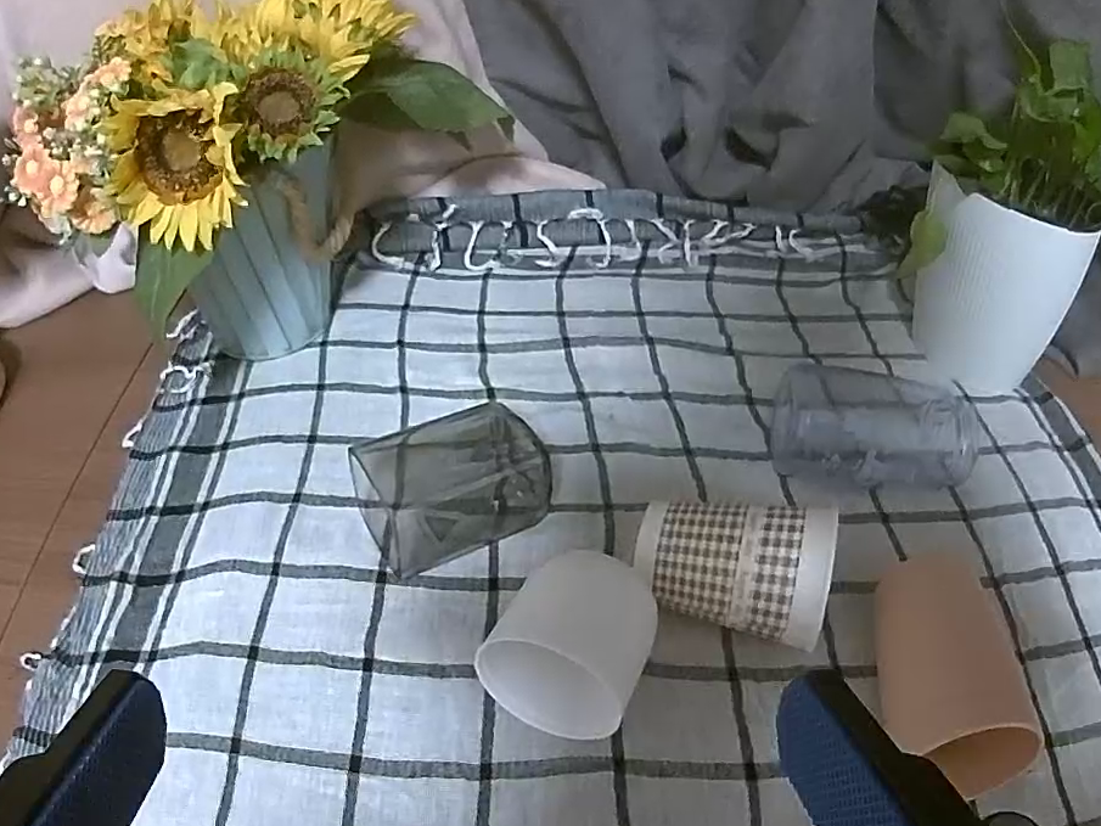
Q1. Work out whether the frosted white cup at (571, 645) or the white potted plant at (1016, 211) is the more distant one.
A1. white potted plant

Q2. Tell me if the frosted white cup at (571, 645) would slide into a 4 inches opening without touching the sides.
A2. Yep.

Q3. what is distance between the white pot at (989, 304) and the white potted plant at (1016, 211)
Report lengths in inches. Roughly is fine.
A3. 3

Q4. What's the depth of the pale blue flowerpot at (267, 298) in this frame, in inches? Roughly is fine.
A4. 20

